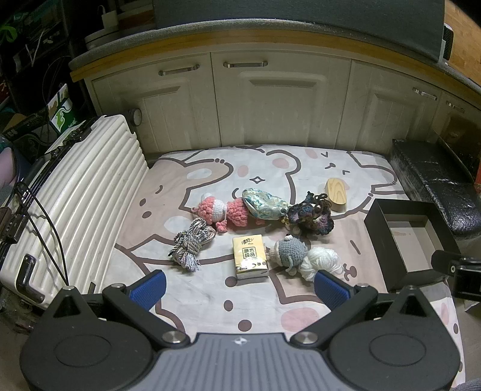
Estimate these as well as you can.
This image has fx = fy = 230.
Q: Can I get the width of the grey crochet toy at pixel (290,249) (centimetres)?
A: Looks like 5.5 centimetres.
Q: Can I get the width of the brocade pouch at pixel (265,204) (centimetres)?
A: Looks like 9.1 centimetres.
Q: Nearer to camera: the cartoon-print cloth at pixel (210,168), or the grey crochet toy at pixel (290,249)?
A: The grey crochet toy is closer to the camera.
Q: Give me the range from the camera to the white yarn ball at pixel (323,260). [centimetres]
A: Depth: 33.4 centimetres.
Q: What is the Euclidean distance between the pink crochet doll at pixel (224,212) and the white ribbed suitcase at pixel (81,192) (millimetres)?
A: approx 287 millimetres
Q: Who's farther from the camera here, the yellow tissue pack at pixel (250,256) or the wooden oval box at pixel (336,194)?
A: The wooden oval box.
